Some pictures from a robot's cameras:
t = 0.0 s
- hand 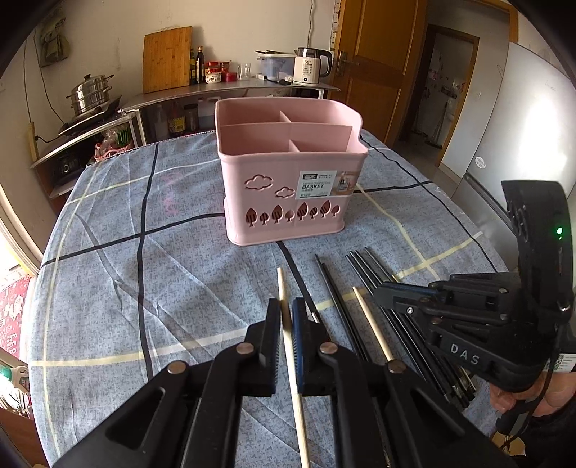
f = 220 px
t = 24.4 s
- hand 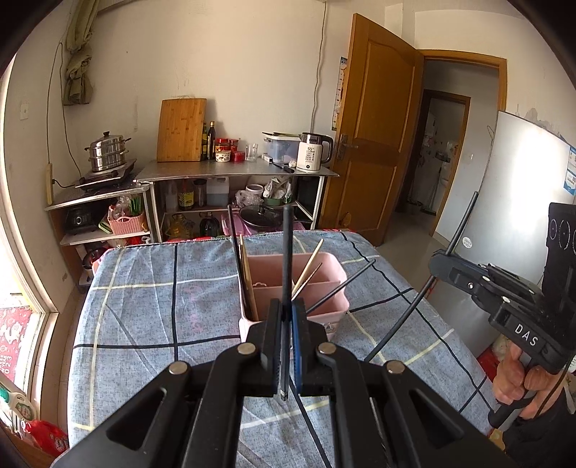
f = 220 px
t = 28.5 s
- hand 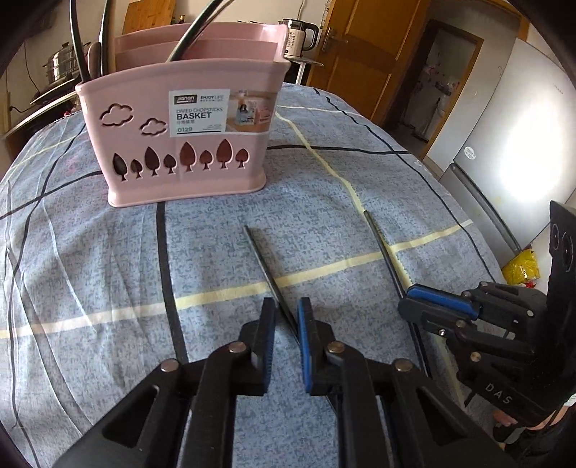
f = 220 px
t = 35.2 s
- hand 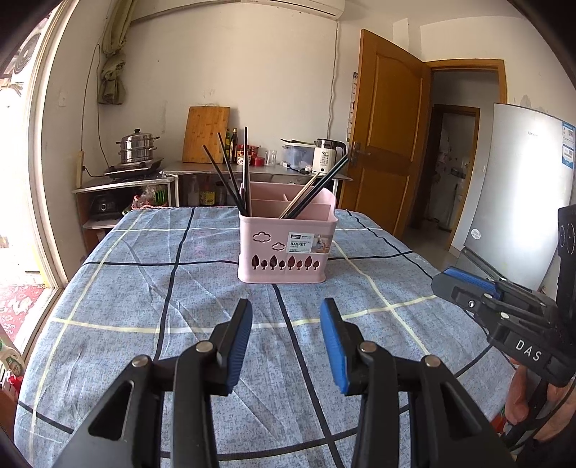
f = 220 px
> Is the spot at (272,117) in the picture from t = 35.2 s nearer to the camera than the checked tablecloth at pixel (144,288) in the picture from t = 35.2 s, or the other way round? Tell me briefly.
The checked tablecloth at pixel (144,288) in the picture from t = 35.2 s.
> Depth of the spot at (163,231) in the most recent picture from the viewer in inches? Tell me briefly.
Looks like 18.1 inches.
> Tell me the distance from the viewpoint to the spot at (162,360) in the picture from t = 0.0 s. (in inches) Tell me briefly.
6.0 inches or so.
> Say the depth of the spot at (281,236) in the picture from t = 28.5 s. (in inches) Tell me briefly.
It's about 6.2 inches away.
